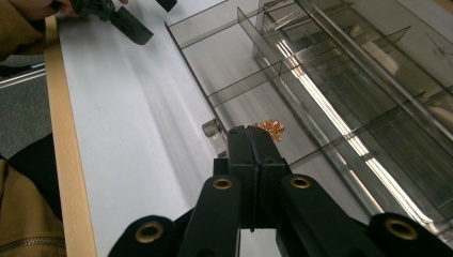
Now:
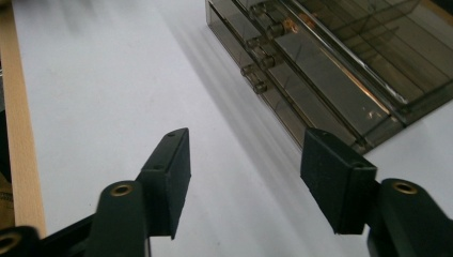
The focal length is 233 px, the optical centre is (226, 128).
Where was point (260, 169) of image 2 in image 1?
hidden
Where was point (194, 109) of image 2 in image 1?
hidden
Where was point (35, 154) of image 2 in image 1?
[87, 197]
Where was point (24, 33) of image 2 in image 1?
[71, 64]
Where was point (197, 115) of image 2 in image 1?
hidden
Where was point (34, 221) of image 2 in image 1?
out of view
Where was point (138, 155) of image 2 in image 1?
[189, 203]
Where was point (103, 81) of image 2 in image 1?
[149, 118]
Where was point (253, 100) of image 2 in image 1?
[305, 144]
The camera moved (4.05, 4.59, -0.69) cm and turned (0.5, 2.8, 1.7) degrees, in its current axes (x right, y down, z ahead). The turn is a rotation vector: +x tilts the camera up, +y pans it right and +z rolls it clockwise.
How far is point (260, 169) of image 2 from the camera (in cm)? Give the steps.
Same point in image 1: hidden, so can't triangulate
Depth by eye ≈ 21.2 cm
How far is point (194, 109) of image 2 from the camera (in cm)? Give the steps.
Same point in image 1: hidden, so can't triangulate
Depth by eye ≈ 24.1 cm
